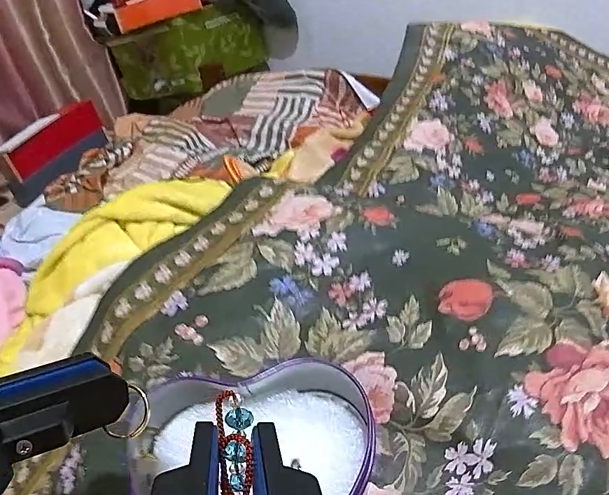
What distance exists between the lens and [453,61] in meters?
0.53

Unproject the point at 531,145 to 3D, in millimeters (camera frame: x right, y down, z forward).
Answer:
(280, -134, 470)

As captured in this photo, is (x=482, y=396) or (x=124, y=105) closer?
(x=482, y=396)

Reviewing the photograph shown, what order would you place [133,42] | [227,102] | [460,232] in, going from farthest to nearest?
[133,42] > [227,102] > [460,232]

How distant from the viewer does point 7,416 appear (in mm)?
91

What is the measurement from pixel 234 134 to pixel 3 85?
3.585ft

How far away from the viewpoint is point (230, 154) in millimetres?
791

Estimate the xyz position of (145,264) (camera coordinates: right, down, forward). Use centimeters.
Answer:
(-11.0, 1.0, 28.6)

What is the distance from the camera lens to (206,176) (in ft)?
2.29

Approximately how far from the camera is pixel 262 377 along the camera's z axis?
6.84 inches

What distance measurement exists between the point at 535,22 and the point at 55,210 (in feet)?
4.51

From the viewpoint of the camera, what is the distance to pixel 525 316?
190 mm

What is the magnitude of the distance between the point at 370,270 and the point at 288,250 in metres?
0.05

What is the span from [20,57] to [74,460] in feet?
5.49

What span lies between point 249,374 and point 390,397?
0.07 metres

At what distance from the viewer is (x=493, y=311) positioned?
197 mm

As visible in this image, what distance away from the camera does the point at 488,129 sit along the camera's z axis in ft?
1.55

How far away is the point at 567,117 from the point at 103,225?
590 mm

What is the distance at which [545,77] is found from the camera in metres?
0.51

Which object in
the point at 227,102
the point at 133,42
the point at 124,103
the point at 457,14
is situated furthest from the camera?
the point at 124,103

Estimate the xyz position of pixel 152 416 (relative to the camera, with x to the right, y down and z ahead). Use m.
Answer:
(-0.064, 0.072, 0.166)

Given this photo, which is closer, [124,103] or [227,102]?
[227,102]

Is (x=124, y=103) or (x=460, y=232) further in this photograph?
(x=124, y=103)
